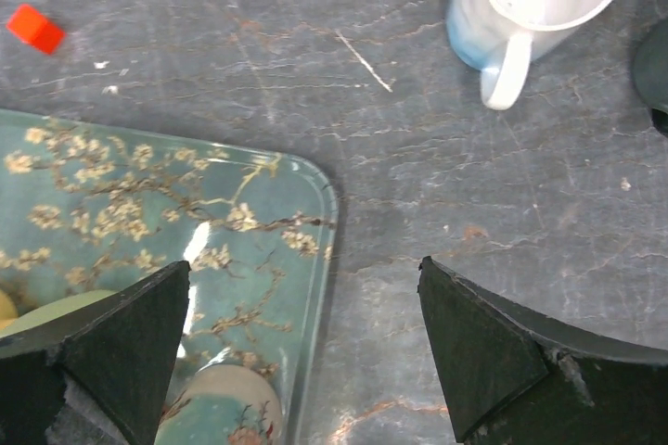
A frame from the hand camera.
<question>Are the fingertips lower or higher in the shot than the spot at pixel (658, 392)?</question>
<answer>higher</answer>
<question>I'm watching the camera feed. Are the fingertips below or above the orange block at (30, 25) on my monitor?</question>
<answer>below</answer>
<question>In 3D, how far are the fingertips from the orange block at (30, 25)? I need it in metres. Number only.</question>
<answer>0.346</answer>
